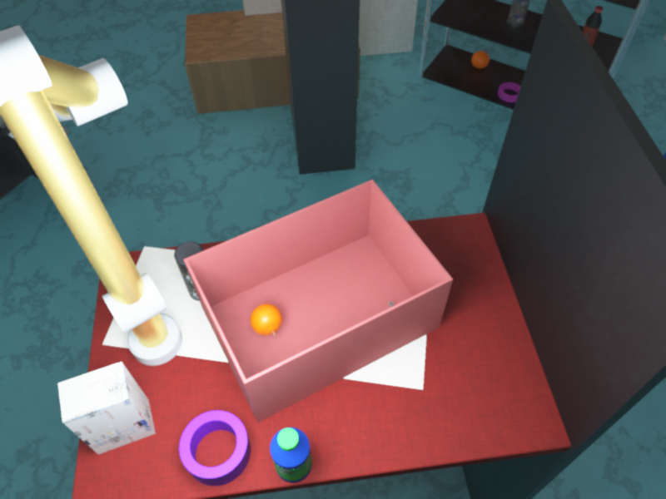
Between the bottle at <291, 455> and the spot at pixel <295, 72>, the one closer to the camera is the bottle at <291, 455>.
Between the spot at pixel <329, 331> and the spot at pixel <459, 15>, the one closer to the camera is the spot at pixel <329, 331>.
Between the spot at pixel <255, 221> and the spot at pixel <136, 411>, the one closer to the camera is the spot at pixel <136, 411>.
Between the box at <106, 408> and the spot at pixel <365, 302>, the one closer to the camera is the box at <106, 408>.
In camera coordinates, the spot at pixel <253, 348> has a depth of 108.9 centimeters.
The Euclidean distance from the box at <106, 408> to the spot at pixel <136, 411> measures 5.3 centimeters.
